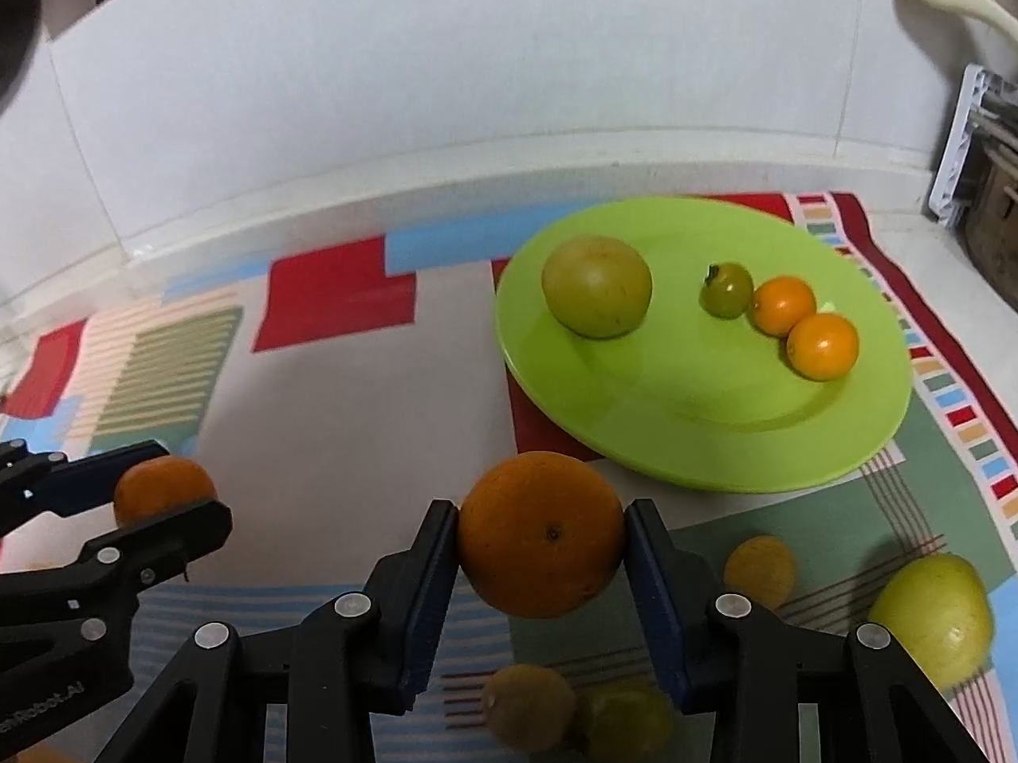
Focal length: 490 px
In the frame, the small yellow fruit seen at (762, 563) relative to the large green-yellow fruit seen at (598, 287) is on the right.
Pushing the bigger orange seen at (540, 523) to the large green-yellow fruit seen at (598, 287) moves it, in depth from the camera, farther
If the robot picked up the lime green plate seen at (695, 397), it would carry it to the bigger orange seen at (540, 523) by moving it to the left in the frame.
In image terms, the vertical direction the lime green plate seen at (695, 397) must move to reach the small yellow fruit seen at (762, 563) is down.
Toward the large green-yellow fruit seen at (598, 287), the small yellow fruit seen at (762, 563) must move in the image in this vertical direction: up.
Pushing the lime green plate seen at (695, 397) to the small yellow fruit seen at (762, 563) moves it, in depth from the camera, closer
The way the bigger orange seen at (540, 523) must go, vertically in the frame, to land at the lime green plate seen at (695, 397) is up.
